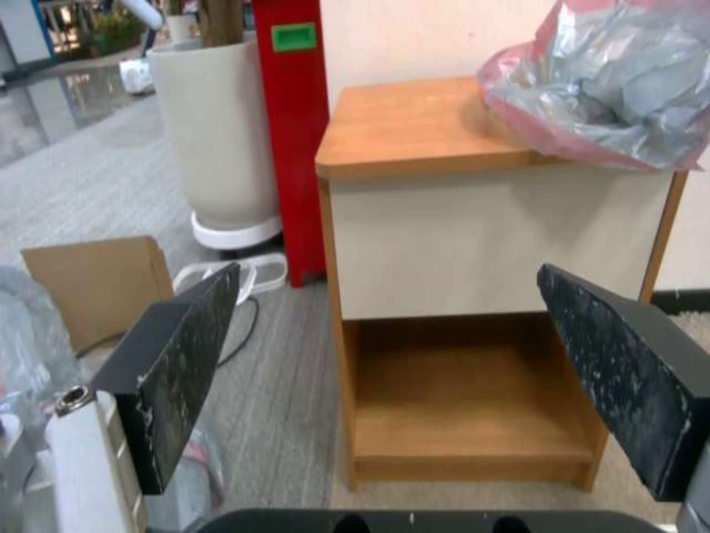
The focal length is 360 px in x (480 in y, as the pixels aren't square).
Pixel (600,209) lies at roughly 38.6 centimeters from the camera.
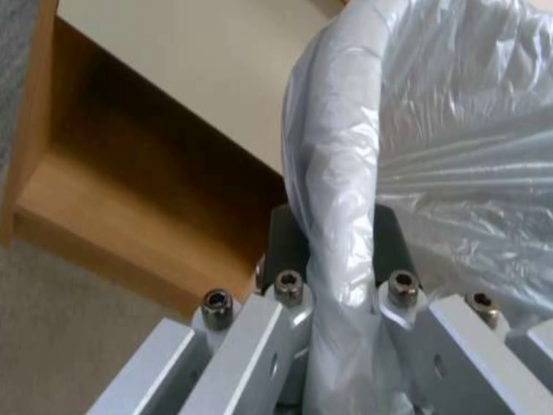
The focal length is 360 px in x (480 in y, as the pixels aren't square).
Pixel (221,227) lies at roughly 59.3 centimeters from the camera.
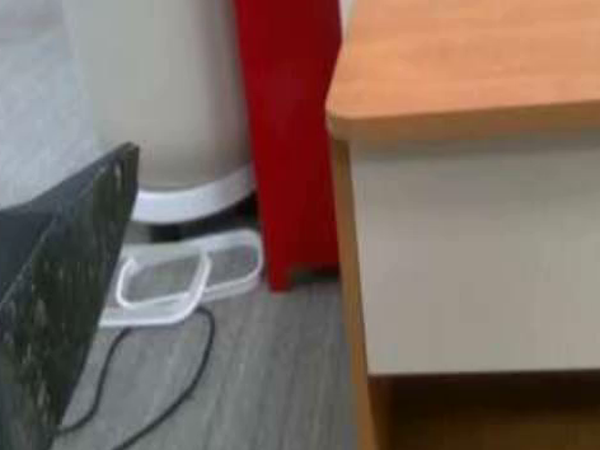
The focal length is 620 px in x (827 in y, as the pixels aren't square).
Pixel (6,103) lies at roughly 188.1 centimeters from the camera.
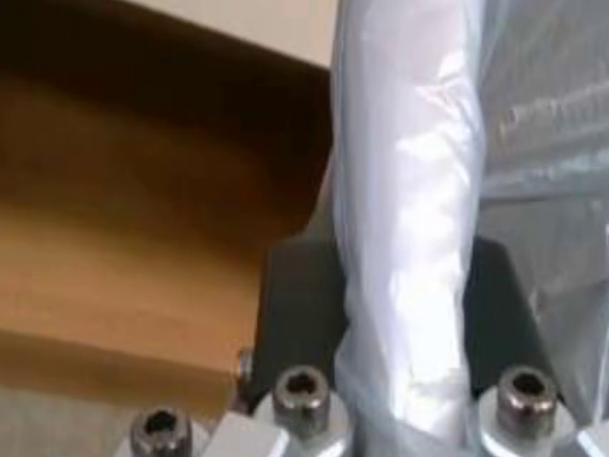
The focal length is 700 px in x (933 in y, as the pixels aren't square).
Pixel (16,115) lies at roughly 56.1 centimeters from the camera.
